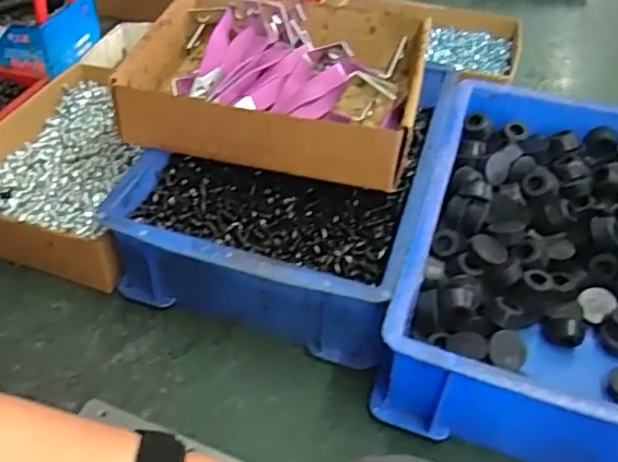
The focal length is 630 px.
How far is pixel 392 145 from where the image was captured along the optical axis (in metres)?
0.41

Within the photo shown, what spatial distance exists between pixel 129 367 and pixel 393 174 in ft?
0.73

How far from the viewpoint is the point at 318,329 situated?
0.42 m

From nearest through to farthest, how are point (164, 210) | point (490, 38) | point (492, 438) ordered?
point (492, 438), point (164, 210), point (490, 38)

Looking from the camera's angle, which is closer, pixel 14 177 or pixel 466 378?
pixel 466 378

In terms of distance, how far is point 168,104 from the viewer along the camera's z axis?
0.43m

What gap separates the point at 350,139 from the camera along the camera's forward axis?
416 mm

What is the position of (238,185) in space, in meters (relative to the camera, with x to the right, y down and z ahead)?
(-0.056, -0.036, 0.492)

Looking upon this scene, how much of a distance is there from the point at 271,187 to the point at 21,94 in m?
0.26

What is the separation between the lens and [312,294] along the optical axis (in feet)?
1.29

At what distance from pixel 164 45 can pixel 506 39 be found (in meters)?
0.42

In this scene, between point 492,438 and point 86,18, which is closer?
point 492,438

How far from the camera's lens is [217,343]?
446 mm

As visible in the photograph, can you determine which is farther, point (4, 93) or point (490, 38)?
point (490, 38)

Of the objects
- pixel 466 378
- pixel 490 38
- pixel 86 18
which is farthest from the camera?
pixel 490 38

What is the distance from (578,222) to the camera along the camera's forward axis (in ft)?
1.62

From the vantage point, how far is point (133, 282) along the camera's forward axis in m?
0.46

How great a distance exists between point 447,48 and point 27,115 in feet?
1.54

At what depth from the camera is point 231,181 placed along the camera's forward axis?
49.3 cm

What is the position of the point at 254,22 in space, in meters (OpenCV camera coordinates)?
(-0.046, -0.176, 0.519)

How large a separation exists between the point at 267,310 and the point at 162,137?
0.485 feet

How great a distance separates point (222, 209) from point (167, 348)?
111 millimetres

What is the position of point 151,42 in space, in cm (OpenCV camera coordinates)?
(-12.5, -15.0, 48.3)
